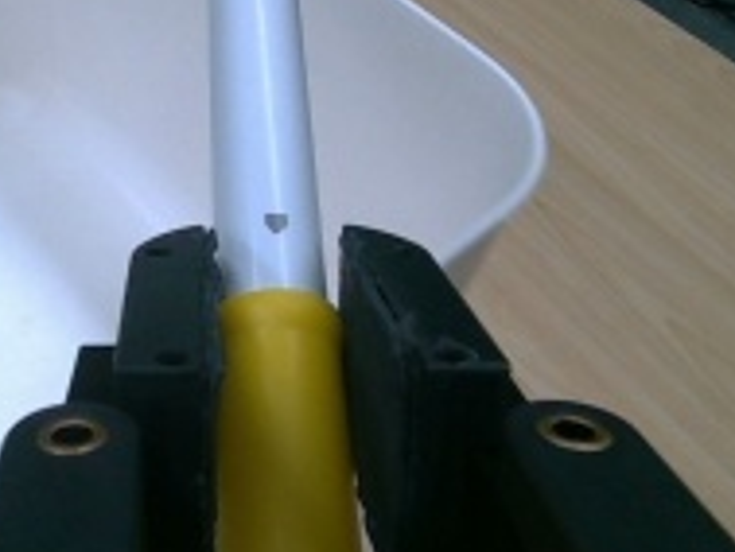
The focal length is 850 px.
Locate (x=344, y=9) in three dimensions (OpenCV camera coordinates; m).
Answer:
(-0.007, -0.073, 0.232)

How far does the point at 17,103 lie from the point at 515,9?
288 mm

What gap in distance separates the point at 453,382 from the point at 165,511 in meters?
0.028

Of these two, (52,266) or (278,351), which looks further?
(52,266)

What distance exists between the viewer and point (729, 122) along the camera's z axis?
1.539 ft

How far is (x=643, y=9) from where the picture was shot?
0.524m

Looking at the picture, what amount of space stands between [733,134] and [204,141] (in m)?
0.286

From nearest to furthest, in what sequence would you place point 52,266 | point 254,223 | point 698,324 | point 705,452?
point 254,223 < point 52,266 < point 705,452 < point 698,324

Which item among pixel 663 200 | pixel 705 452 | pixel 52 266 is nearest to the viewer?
pixel 52 266

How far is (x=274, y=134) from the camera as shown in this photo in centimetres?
11.5

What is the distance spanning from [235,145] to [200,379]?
0.169ft

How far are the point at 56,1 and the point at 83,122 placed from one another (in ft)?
0.173

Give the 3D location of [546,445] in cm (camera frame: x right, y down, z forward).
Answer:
(1.4, 1.3, 7.1)

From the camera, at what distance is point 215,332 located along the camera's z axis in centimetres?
8.4

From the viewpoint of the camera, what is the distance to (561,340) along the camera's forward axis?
1.163 feet

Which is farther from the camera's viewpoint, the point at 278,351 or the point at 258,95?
the point at 258,95

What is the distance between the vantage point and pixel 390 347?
81 mm

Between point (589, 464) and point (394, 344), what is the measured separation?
0.019 meters

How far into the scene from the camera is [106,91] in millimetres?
337

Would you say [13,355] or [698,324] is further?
[698,324]

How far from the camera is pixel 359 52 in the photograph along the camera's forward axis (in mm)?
236

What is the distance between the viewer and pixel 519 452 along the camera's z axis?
0.070m

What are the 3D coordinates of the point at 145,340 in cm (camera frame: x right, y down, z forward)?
(-2.1, 0.6, 7.7)
